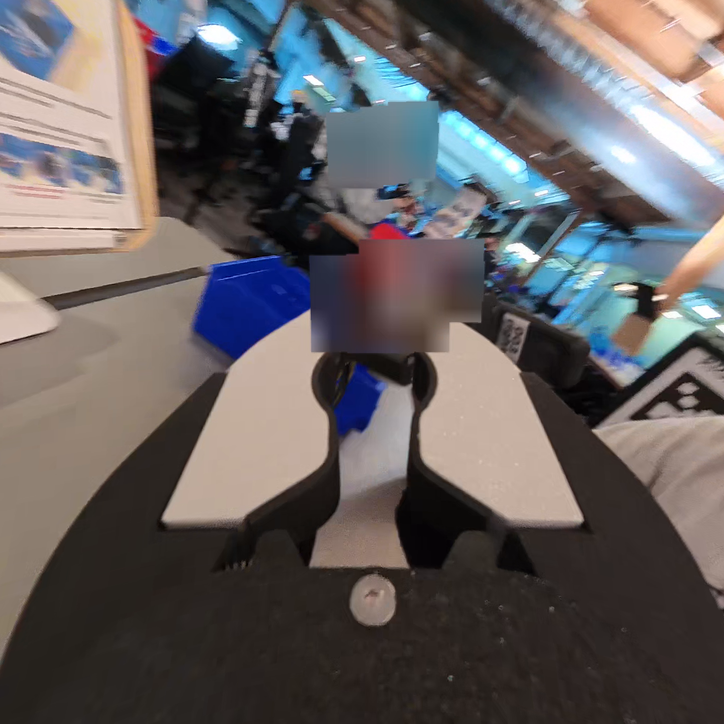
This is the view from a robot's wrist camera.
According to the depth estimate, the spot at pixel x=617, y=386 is 2210 mm from the camera.
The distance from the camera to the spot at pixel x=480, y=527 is 65 mm.
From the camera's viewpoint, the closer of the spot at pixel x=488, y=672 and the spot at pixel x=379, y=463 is the spot at pixel x=488, y=672.
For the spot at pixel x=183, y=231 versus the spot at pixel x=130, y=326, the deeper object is the spot at pixel x=183, y=231.
